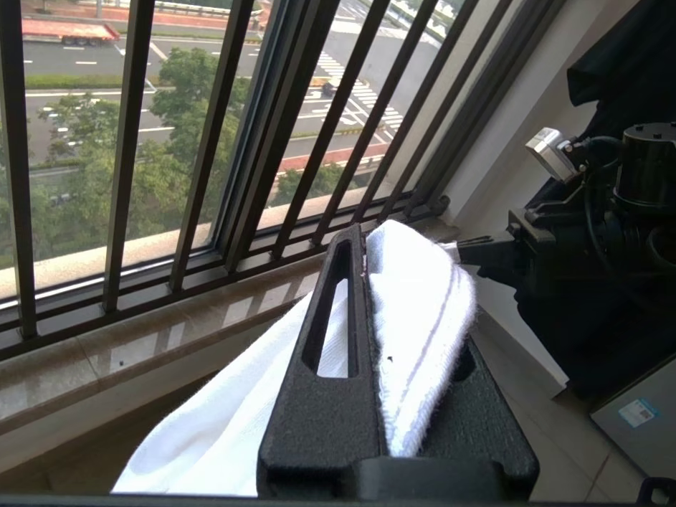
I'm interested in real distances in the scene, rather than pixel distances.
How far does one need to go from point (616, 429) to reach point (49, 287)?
161.2cm

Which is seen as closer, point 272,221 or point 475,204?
point 272,221

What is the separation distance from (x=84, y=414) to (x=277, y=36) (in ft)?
2.486

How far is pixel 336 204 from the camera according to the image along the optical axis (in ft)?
3.603

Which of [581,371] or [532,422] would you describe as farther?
[532,422]

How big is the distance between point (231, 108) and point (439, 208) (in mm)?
904

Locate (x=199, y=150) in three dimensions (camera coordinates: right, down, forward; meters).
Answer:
(-0.218, -0.161, 0.728)

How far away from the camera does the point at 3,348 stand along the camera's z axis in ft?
2.292

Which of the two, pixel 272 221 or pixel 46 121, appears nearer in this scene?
pixel 46 121

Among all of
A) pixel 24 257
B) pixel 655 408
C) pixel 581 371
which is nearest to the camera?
pixel 24 257

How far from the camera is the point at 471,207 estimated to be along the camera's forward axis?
153.0cm

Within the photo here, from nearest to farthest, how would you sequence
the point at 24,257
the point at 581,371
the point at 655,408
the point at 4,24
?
the point at 4,24, the point at 24,257, the point at 581,371, the point at 655,408

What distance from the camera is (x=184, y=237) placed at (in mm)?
819

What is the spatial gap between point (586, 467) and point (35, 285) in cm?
152.2

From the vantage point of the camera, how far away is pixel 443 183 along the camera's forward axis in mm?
1487

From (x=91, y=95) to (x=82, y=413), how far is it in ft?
1.938

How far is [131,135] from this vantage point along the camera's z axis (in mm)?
610

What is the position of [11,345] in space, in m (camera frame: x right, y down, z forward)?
(-0.507, 0.142, 0.705)

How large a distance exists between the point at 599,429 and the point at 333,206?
1.174m

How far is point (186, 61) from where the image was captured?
638 mm

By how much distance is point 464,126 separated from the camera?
4.239 ft

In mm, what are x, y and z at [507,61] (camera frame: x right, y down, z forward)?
(424, -483, 1176)

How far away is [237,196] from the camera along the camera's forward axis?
906mm
